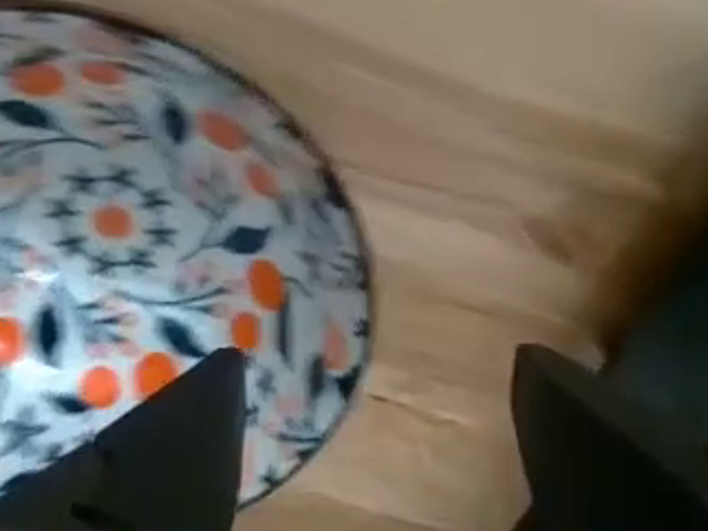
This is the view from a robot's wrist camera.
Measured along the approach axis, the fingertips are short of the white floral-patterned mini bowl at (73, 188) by 7.9 cm.
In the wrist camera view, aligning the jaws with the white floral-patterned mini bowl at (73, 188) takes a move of 7.3 cm left and 0.8 cm up.
